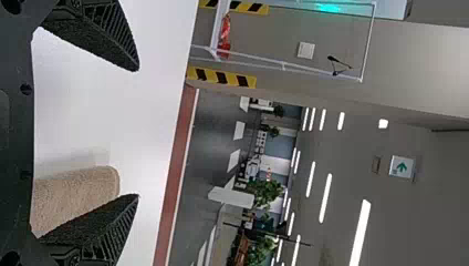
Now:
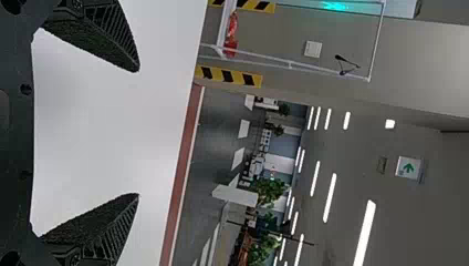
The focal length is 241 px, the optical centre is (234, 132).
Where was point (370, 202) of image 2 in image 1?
[364, 202]
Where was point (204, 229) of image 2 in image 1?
[200, 232]
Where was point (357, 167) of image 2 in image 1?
[352, 167]
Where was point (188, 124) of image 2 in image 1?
[183, 126]
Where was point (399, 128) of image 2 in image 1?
[392, 127]
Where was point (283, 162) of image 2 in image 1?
[279, 163]
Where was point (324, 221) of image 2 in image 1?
[320, 221]
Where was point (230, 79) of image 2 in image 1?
[224, 80]
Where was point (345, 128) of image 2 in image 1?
[340, 128]
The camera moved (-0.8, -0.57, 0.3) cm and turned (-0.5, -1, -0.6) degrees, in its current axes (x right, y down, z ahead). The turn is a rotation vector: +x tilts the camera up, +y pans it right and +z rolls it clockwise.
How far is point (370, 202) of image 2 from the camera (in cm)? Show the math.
In image 1: (364, 202)
Lens distortion: small
Without the rotation = (364, 202) rotated by (0.5, 1, 0.6) degrees = (368, 202)
Parallax in x = 368 - 370 = -2 px, too small to triangulate
Depth ≈ 370.1 cm
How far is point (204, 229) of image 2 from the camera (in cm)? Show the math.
In image 1: (200, 232)
Lens distortion: small
Without the rotation = (200, 232) rotated by (0.5, 1, 0.6) degrees = (203, 229)
Parallax in x = 203 - 204 = -1 px, too small to triangulate
Depth ≈ 469.9 cm
